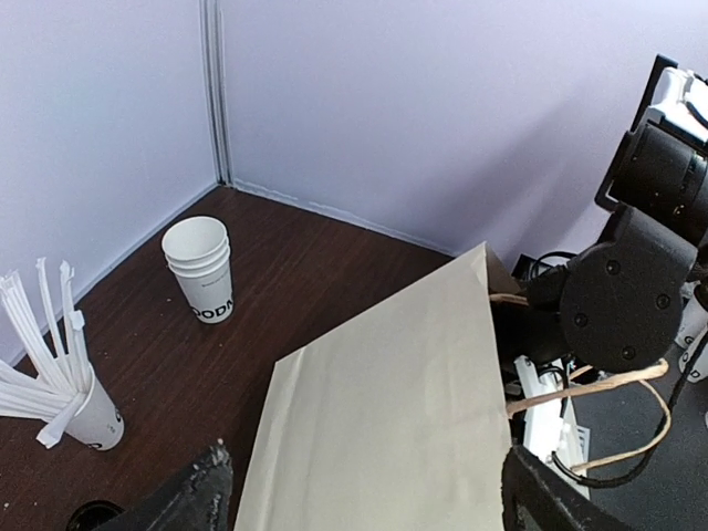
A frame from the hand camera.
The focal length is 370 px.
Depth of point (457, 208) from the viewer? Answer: 0.69 m.
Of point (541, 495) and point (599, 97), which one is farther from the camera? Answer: Point (599, 97).
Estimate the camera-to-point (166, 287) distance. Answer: 0.57 m.
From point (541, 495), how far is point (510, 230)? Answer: 0.66 m.
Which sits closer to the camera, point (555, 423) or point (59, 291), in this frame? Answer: Point (555, 423).
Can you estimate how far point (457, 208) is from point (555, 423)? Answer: 0.53 m.
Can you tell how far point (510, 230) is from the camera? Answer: 0.67 m.
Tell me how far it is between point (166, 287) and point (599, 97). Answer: 0.77 m.
